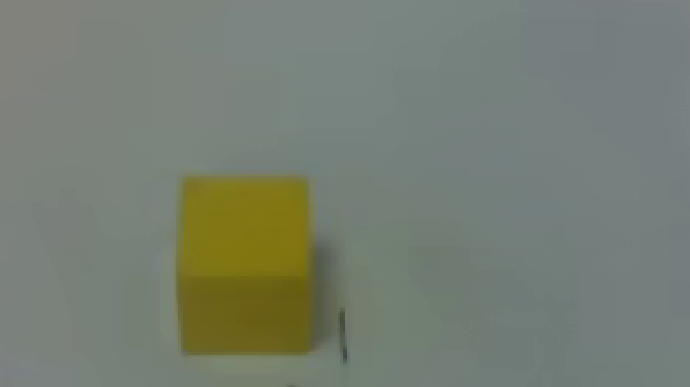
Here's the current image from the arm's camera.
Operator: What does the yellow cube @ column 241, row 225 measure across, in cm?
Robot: Close to 3.9 centimetres.
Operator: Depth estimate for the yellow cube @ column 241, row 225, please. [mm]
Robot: Estimated at 419 millimetres.
